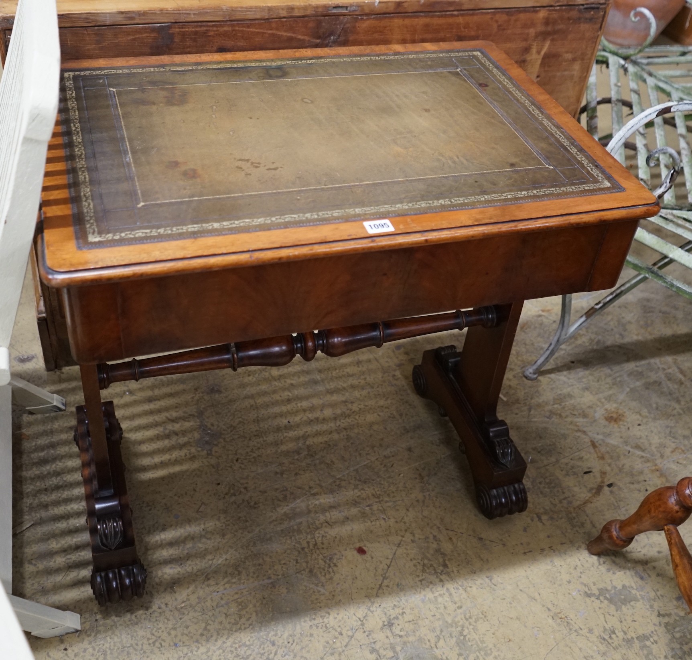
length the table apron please The longest side of the table apron is approximately 71 cm.
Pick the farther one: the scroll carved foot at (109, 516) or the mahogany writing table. In this photo, of the scroll carved foot at (109, 516) and the mahogany writing table, the more distant one is the scroll carved foot.
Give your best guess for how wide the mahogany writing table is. The mahogany writing table measures 80 cm across.
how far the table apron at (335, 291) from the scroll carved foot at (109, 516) As the crow flies, the table apron at (335, 291) to the scroll carved foot at (109, 516) is 51 cm.
